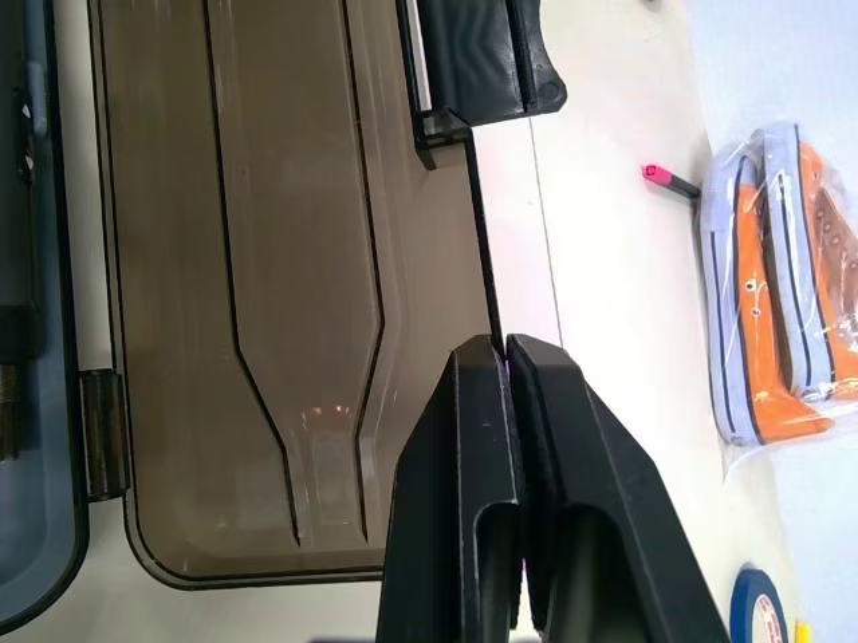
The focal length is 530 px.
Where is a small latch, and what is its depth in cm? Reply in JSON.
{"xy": [102, 395], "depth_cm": 13.4}
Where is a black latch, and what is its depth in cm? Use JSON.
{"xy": [489, 73], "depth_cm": 10.6}
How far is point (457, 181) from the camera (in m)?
0.122
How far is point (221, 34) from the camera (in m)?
0.142
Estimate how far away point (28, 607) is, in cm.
12.2
